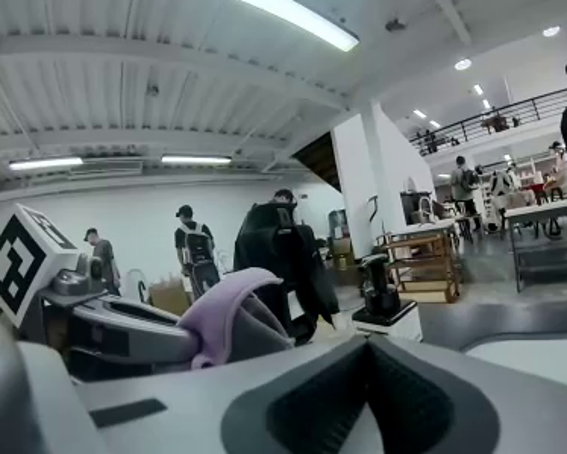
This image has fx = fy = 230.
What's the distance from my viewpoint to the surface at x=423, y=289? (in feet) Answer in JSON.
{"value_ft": 6.9}

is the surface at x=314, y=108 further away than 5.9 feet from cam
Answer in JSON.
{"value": true}

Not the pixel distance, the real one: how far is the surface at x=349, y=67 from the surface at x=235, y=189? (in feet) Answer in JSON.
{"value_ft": 11.5}

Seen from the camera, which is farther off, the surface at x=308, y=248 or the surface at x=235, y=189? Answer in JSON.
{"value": "surface at x=235, y=189"}

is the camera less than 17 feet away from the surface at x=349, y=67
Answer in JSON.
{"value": true}

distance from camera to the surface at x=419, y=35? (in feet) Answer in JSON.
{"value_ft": 5.9}

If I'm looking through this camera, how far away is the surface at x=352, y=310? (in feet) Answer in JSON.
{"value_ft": 8.2}

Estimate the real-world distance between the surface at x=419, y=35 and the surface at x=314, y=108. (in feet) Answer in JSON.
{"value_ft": 6.5}

